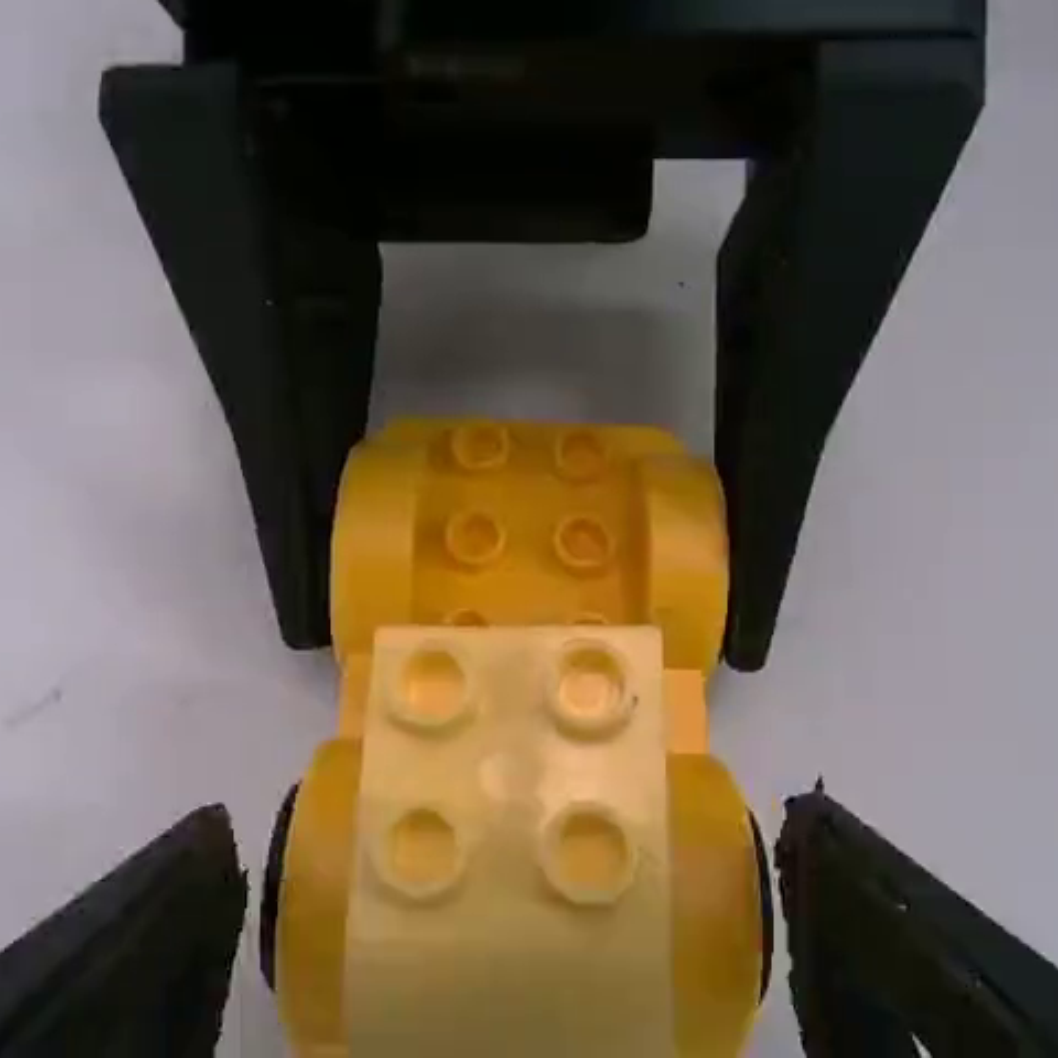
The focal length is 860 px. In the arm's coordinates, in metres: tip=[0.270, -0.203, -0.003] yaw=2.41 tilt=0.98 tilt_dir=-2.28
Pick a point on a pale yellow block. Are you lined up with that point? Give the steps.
Pale yellow block: pixel (510, 847)
Spot straight below the gripper: (512, 849)
Offset right in the picture ≈ 0.000 m
Offset up in the picture ≈ 0.000 m
Picture right, in the arm's axes = (cos(yaw), sin(yaw)) = (cos(2.41), sin(2.41)) = (-0.744, 0.668)
Picture up, in the arm's axes = (-sin(yaw), cos(yaw)) = (-0.668, -0.744)
Move = offset right × picture right + offset up × picture up = 0.000 × (-0.744, 0.668) + 0.000 × (-0.668, -0.744) = (0.000, 0.000) m
New position = tip + move = (0.270, -0.203) + (0.000, 0.000) = (0.270, -0.203) m
Length of the move = √(0.000² + 0.000²) = 0.000 m
Lined up (within 0.02 m)? 0.000 < 0.02, so yes
